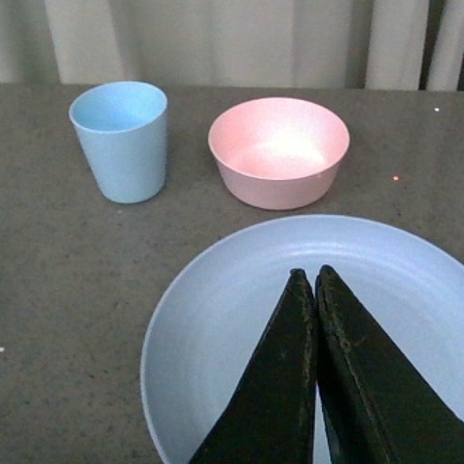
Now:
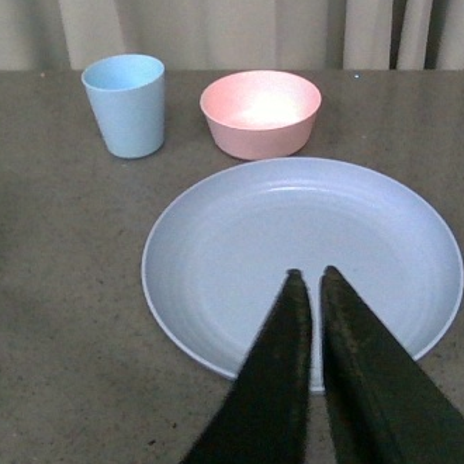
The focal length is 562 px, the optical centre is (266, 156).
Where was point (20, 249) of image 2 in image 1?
out of view
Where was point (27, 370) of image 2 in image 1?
out of view
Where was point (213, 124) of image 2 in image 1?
[223, 168]
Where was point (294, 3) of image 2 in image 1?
[315, 15]
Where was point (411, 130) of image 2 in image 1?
[449, 169]
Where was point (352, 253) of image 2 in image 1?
hidden
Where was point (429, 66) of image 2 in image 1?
[463, 86]
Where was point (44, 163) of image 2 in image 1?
[27, 207]
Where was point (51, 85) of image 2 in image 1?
[38, 102]
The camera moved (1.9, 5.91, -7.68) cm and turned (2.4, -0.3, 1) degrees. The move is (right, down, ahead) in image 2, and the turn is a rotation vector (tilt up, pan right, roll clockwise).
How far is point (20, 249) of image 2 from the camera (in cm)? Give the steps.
Same point in image 1: out of view, so can't triangulate
Depth ≈ 44.7 cm
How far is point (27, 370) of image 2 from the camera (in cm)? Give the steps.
Same point in image 1: out of view, so can't triangulate
Depth ≈ 35.5 cm
